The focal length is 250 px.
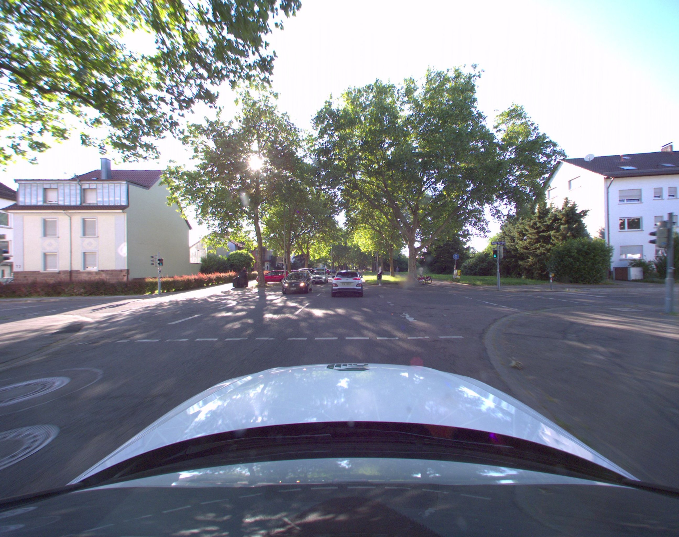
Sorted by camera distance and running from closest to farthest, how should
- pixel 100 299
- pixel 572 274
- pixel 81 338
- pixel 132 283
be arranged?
pixel 81 338
pixel 100 299
pixel 132 283
pixel 572 274

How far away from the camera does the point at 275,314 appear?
910cm

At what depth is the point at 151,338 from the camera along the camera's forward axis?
6111 mm

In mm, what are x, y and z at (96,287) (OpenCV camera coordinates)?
(-18805, 1539, 19273)

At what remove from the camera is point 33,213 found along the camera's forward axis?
22.3 metres

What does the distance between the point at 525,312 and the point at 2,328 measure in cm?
1758

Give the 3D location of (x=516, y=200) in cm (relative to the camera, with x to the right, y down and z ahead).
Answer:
(1328, -506, 1959)

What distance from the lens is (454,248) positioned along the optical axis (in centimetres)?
5439

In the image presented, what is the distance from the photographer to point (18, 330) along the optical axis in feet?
25.4

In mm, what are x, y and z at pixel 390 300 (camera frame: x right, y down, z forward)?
(2287, 1642, 12502)

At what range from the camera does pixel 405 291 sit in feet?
59.2

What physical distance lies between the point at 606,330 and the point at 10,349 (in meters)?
13.6

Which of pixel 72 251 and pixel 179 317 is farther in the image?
pixel 72 251

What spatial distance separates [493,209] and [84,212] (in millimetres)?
37674

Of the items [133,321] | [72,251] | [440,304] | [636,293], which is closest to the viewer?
[133,321]

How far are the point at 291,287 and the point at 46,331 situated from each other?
10510mm

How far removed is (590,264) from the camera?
20.6m

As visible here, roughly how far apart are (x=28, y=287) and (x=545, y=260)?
1772 inches

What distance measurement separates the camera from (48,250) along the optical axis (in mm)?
22726

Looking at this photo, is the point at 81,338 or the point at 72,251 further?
the point at 72,251

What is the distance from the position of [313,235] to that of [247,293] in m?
24.7

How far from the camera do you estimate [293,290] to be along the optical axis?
16.6 metres

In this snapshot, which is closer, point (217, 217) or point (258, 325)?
point (258, 325)
